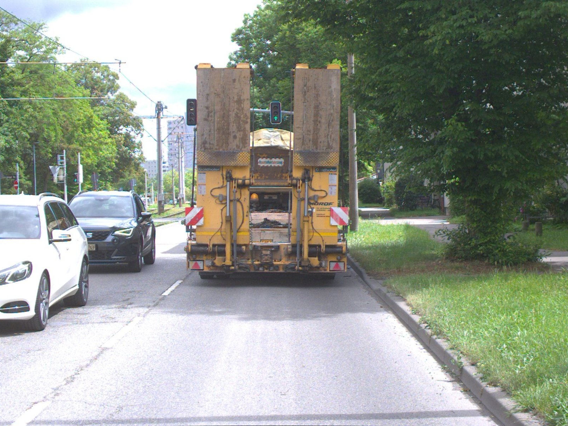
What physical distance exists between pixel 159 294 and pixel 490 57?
6602 mm

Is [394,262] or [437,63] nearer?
[437,63]

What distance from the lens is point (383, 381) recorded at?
32.3 ft

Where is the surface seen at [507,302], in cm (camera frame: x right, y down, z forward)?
(255, 101, 1392)

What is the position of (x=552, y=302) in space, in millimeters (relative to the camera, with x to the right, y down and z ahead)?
(2940, 976, 13372)

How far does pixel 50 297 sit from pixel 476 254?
10051 mm

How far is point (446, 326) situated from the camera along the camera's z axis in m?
12.1

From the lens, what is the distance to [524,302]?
1357 cm

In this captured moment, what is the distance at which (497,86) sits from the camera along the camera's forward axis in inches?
777

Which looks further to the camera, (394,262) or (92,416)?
(394,262)

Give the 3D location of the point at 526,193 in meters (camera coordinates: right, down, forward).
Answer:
(4.19, -0.33, 21.10)

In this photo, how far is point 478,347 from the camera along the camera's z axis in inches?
406

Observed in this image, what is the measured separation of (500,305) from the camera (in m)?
13.8

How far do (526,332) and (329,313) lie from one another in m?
5.36

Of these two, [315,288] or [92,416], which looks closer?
[92,416]

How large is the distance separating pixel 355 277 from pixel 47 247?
30.4ft

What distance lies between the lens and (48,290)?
12949 mm

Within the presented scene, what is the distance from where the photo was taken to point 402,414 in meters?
8.45

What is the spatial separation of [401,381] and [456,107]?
10868 millimetres

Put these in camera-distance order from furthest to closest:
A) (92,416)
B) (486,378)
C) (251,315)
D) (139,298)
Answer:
1. (139,298)
2. (251,315)
3. (486,378)
4. (92,416)

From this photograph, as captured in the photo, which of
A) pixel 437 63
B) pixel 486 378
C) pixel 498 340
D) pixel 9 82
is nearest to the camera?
pixel 486 378

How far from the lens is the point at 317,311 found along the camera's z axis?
1582cm

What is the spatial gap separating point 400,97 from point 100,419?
16.0 metres
